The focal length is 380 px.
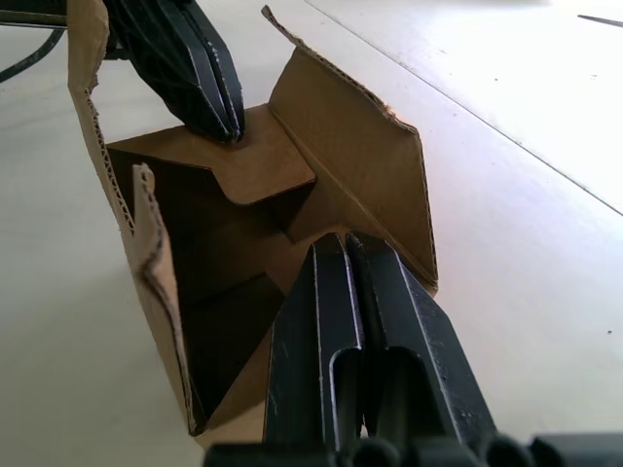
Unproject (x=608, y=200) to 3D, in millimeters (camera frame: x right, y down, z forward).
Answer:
(177, -20, 227)

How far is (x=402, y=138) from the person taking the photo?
9.5 centimetres

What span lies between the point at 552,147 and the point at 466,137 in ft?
0.200

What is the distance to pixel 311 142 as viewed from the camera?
0.133 meters

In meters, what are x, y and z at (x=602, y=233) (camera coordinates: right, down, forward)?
(0.157, 0.000, 0.207)

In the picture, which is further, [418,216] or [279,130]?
[279,130]

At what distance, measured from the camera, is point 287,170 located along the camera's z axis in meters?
0.135

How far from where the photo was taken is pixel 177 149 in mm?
131

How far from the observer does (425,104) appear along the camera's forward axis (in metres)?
0.289

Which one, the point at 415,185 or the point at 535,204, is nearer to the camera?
the point at 415,185

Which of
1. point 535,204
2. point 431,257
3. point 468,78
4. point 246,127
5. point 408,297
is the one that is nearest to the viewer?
point 408,297

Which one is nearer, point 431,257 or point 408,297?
point 408,297

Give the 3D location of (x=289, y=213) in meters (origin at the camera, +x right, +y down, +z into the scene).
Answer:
(-0.009, -0.008, 0.157)

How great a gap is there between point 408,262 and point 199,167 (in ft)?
0.253

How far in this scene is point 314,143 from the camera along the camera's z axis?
0.132 m

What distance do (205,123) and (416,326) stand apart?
0.105 metres

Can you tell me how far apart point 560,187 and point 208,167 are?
21.5 centimetres

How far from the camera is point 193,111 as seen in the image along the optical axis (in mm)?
133

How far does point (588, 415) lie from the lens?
0.140 metres

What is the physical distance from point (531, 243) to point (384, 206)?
0.436ft

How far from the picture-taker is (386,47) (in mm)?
355

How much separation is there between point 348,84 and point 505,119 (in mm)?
225

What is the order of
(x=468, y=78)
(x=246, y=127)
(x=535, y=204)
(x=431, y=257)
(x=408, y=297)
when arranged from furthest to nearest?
(x=468, y=78) > (x=535, y=204) > (x=246, y=127) > (x=431, y=257) > (x=408, y=297)
